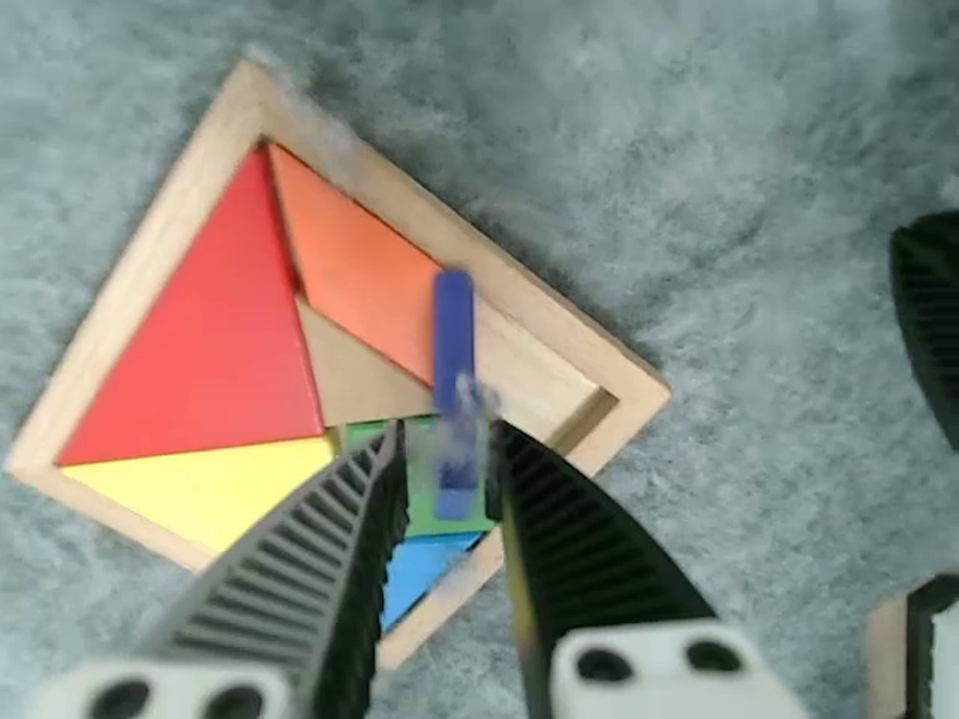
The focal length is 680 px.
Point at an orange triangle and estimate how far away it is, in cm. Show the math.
Position in the image: (354, 261)
Opposite edges: (317, 311), (381, 222)
Span in pixels = sqrt((381 - 317)^2 + (311 - 222)^2) = 110 px
Physical span ≈ 2.4 cm
Distance = focal length * physical span / span in pixels = 680 * 2.4 / 110 = 14.8 cm
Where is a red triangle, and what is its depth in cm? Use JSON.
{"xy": [210, 351], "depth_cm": 14.9}
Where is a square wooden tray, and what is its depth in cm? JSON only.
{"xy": [607, 402], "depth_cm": 15.8}
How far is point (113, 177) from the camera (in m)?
0.133
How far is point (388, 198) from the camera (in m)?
0.133
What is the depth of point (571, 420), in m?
0.162
